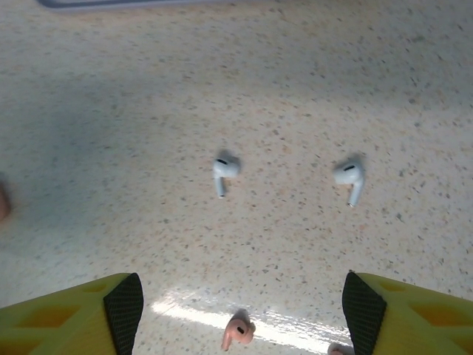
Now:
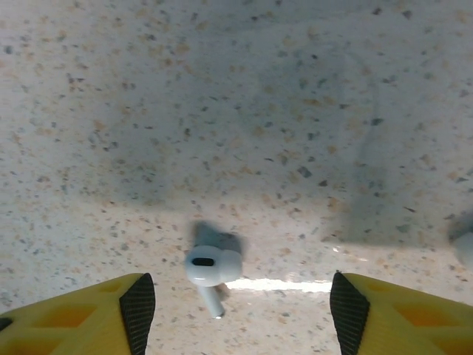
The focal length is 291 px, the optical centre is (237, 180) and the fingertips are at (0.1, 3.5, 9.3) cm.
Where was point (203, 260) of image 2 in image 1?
[220, 161]
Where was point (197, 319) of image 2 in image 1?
[208, 204]
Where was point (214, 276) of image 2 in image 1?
[225, 170]
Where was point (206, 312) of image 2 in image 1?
[214, 200]
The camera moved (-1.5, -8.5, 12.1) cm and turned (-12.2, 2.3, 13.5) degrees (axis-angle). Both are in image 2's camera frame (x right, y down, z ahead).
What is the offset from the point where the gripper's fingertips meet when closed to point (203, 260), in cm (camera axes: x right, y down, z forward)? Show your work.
Match in image 1: (220, 161)
Lens distortion: small
With the camera's turn undone = (220, 161) rotated by (12.2, -2.3, -13.5) degrees = (196, 103)
Disparity in y = 103 - 260 = -157 px
Pixels from centre = 103 - 180 = -77 px
Depth = (focal length · move down - pixels from centre · move ahead) / disparity = (291 · (-8.5) - (-77) · 12.1) / (-157) = (-2473.5 - (-931.7)) / (-157) = -1541.8 / (-157) = 9.8 cm
Right of the camera = (x - centre x) · depth / focal length = (203 - 237) · 9.8 / 291 = -1.1 cm
Down from the camera = (y - centre y) · depth / focal length = (260 - 180) · 9.8 / 291 = 2.7 cm
Offset = (right, down, depth) - fingertips = (-1.1, 2.7, 9.8) - (0.1, 3.5, 9.3) = (-1.2, -0.8, 0.5) cm
Would closing now pinch that exact spot? maybe
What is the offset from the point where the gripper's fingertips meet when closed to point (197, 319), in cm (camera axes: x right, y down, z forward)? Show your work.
Match in image 1: (208, 204)
Lens distortion: small
With the camera's turn undone = (208, 204) rotated by (12.2, -2.3, -13.5) degrees = (195, 150)
Disparity in y = 150 - 319 = -169 px
Pixels from centre = 150 - 180 = -30 px
Depth = (focal length · move down - pixels from centre · move ahead) / disparity = (291 · (-8.5) - (-30) · 12.1) / (-169) = (-2473.5 - (-363)) / (-169) = -2110.5 / (-169) = 12.5 cm
Right of the camera = (x - centre x) · depth / focal length = (197 - 237) · 12.5 / 291 = -1.7 cm
Down from the camera = (y - centre y) · depth / focal length = (319 - 180) · 12.5 / 291 = 6.0 cm
Offset = (right, down, depth) - fingertips = (-1.7, 6.0, 12.5) - (0.1, 3.5, 9.3) = (-1.8, 2.5, 3.2) cm
Would closing now pinch that exact spot? no
